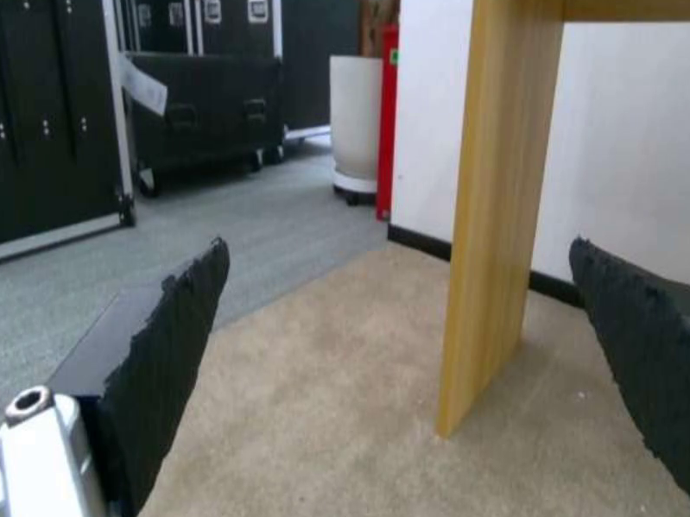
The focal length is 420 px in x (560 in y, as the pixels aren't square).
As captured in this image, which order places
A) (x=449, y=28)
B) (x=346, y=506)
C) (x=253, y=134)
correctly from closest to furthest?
(x=346, y=506) < (x=449, y=28) < (x=253, y=134)

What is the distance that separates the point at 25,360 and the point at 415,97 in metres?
1.15

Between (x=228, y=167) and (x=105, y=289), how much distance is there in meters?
1.31

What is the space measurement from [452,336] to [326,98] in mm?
2166

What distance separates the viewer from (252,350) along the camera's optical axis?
0.97 metres

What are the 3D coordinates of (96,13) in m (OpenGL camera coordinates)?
(-0.820, 0.610, -1.422)

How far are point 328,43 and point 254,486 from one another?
2302 millimetres

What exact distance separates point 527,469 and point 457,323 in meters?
0.23

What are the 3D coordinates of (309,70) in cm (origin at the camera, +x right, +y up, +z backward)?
(-20.7, 84.9, -251.9)

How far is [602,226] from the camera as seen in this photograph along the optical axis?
1.07 meters

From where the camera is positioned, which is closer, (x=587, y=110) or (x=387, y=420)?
(x=387, y=420)

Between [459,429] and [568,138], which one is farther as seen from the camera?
[568,138]

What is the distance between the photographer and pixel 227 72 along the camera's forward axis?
1971 millimetres

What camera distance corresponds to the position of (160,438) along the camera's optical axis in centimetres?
8.7

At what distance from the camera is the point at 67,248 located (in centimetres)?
141.9

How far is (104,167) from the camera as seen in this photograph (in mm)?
1510

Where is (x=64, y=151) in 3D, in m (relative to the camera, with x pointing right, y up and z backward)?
(-0.907, 0.261, -1.401)

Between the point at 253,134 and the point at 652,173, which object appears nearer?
the point at 652,173

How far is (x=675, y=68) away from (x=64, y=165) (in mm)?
1746

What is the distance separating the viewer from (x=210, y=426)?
0.77 metres

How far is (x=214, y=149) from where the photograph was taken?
1.98 m

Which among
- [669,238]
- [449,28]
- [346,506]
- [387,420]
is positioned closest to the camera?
[346,506]

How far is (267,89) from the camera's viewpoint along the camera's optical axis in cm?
214.3
